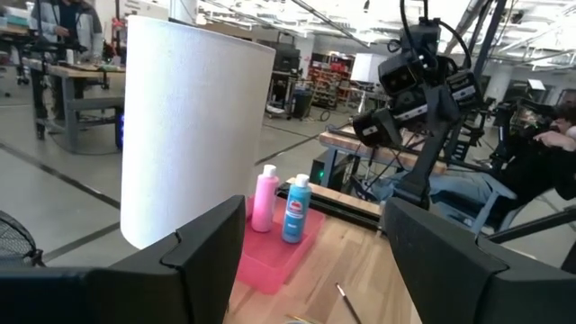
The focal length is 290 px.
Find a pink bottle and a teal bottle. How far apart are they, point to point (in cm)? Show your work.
Pink bottle: pixel (264, 198), depth ≈ 68.8 cm
Teal bottle: pixel (295, 209), depth ≈ 66.3 cm
Difference in the image plane ≈ 7.7 cm
Depth difference = 68.8 - 66.3 = 2.5 cm
Straight-line distance = √(difference in the image plane² + depth difference²) = √(7.7² + 2.5²) = 8.1 cm
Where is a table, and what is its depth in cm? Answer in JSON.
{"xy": [358, 267], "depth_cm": 65.3}
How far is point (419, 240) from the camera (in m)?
0.08
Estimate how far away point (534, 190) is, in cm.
174.3
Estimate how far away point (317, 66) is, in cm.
558.3
